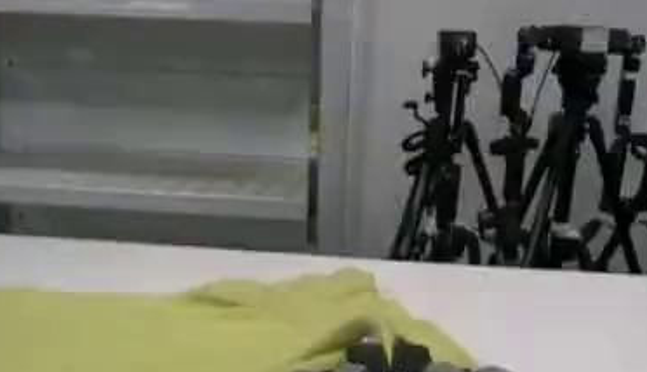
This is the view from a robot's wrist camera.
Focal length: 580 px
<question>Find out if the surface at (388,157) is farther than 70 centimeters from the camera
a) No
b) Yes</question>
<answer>b)</answer>
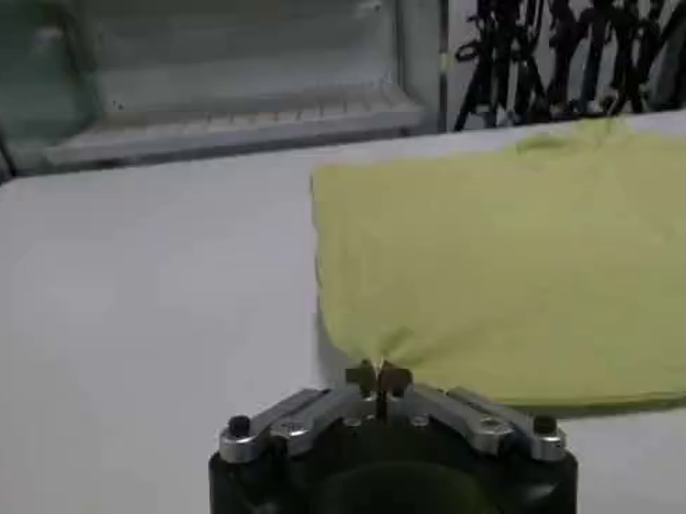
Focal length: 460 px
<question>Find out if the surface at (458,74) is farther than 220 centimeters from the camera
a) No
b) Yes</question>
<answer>a)</answer>
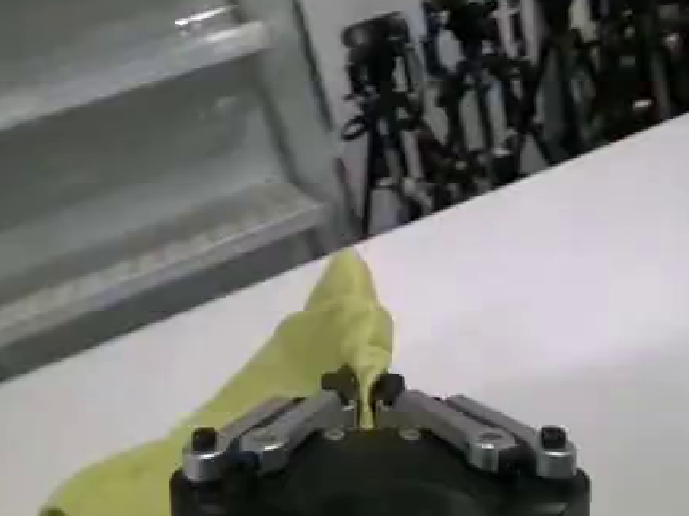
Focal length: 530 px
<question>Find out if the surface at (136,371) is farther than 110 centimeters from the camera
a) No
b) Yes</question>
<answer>a)</answer>
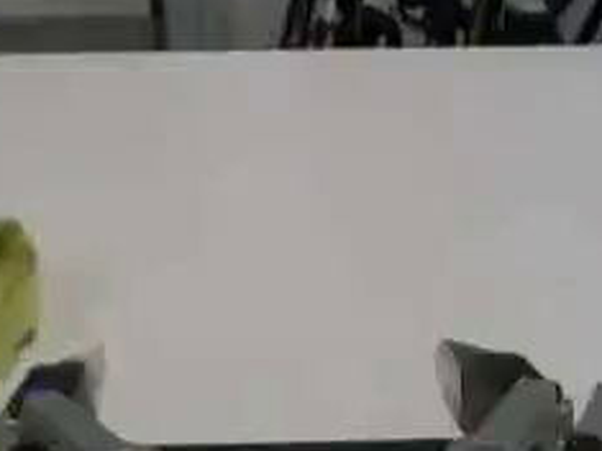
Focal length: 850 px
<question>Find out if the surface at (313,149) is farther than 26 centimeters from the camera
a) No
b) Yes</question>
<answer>b)</answer>
